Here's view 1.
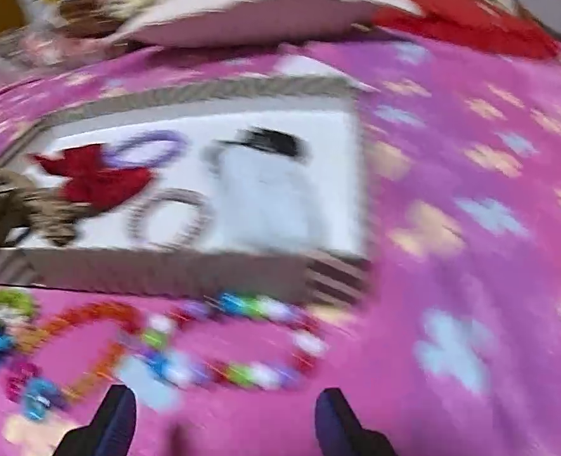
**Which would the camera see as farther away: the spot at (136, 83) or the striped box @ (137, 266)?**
the spot at (136, 83)

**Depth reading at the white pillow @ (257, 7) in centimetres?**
46.2 cm

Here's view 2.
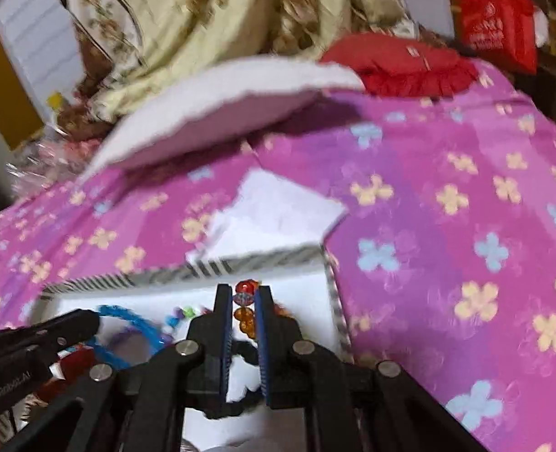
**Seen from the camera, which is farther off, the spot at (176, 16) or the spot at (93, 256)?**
the spot at (176, 16)

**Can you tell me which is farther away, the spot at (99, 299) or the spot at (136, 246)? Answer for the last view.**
the spot at (136, 246)

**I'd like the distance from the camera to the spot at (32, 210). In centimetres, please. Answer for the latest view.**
52.9 cm

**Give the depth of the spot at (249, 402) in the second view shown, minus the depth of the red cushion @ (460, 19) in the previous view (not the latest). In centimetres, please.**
-36.6 cm

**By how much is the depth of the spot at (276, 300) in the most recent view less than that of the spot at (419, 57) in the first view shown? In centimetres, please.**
22.0 cm

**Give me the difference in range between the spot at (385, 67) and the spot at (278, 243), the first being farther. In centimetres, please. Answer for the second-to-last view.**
26.6 cm

